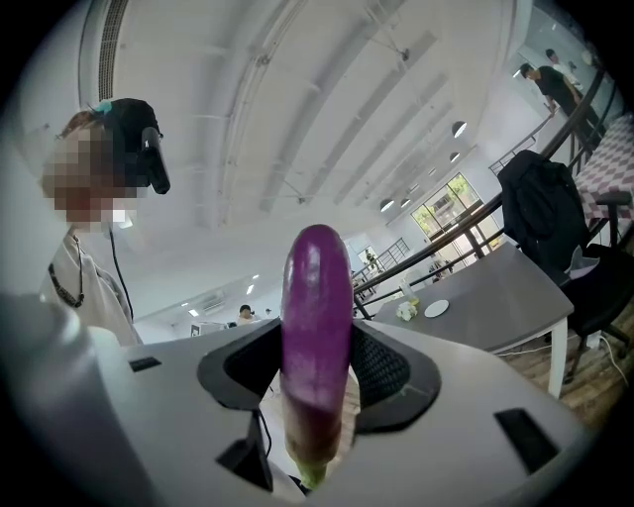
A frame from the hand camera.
| spatial distance the surface at [253, 295] to the surface at [410, 172] | 968 centimeters |
| spatial distance the surface at [416, 195] to the surface at [421, 211] | 105 centimeters |
| spatial distance the surface at [188, 215] to the surface at [366, 122] | 428 centimeters |
